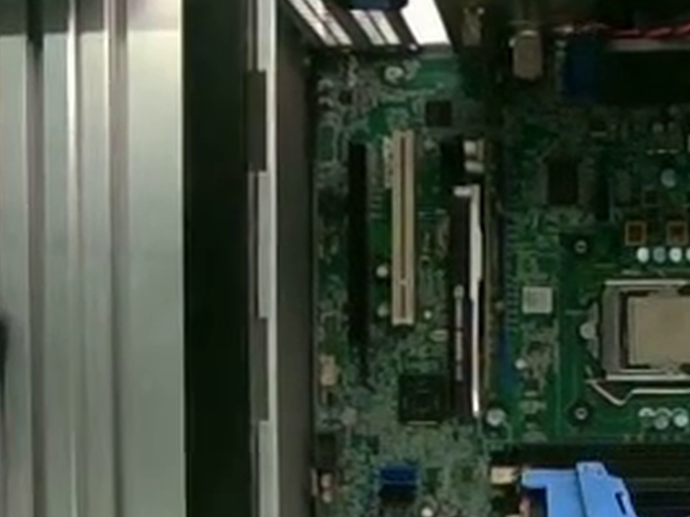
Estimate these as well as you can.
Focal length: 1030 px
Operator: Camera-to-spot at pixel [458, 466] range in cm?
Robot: roughly 45.5 cm
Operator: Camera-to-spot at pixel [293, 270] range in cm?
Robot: roughly 39.2 cm
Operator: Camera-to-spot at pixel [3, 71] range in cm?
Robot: roughly 51.9 cm
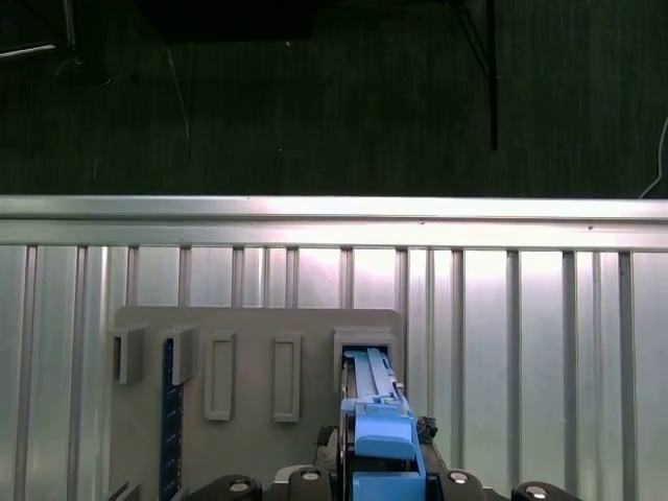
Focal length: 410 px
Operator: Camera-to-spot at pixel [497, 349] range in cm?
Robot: roughly 29.2 cm
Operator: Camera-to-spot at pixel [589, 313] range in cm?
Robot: roughly 29.1 cm
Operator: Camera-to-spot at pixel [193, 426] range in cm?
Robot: roughly 28.3 cm
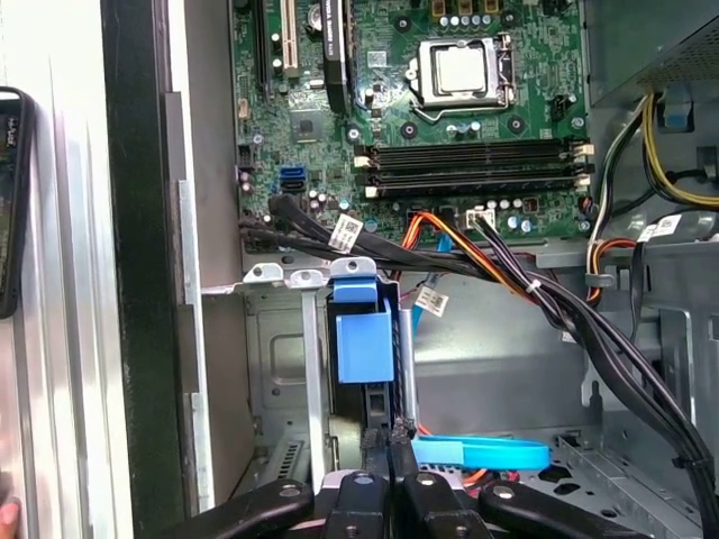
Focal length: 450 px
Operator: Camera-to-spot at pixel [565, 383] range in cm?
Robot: roughly 32.8 cm
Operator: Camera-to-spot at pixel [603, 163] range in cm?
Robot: roughly 31.4 cm
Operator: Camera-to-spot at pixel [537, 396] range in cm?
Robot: roughly 32.8 cm
